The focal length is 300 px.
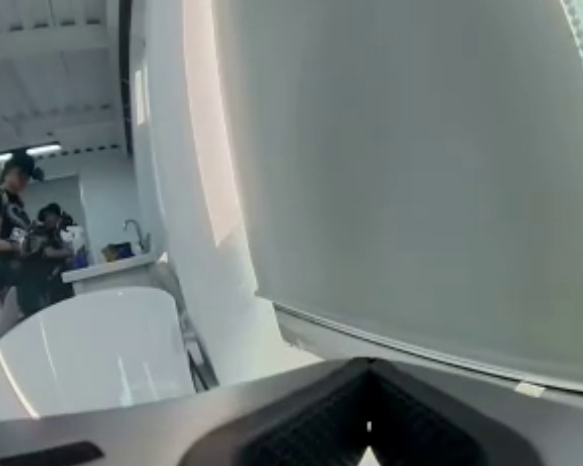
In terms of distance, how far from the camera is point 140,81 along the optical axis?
223.1cm

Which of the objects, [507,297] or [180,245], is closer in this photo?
[507,297]

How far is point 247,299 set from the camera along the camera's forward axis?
0.795 meters

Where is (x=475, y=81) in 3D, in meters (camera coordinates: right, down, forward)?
(0.146, -0.127, 0.203)

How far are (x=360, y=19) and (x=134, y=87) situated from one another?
8.478ft

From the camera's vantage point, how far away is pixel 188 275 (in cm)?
82.7

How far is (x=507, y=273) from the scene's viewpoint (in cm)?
21.3

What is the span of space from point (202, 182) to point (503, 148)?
0.688 meters

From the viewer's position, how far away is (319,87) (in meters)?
0.398

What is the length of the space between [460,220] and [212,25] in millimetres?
860

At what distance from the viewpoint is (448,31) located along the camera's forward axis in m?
0.211

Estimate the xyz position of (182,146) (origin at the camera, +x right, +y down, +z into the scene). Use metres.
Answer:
(-0.279, -0.213, 0.760)

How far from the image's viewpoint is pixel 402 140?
0.289 m

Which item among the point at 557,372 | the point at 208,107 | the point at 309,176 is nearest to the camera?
the point at 557,372

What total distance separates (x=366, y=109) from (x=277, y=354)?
679 millimetres

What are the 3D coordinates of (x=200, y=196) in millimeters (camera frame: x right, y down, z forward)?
(-226, -88, 765)

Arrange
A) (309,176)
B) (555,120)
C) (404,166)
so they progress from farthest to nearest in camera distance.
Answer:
(309,176), (404,166), (555,120)

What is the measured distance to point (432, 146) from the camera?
257mm

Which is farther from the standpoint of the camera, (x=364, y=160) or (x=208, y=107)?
(x=208, y=107)

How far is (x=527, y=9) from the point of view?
0.481 ft

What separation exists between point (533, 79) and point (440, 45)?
95mm

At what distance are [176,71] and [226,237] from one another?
452 millimetres

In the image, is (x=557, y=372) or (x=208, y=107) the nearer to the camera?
(x=557, y=372)
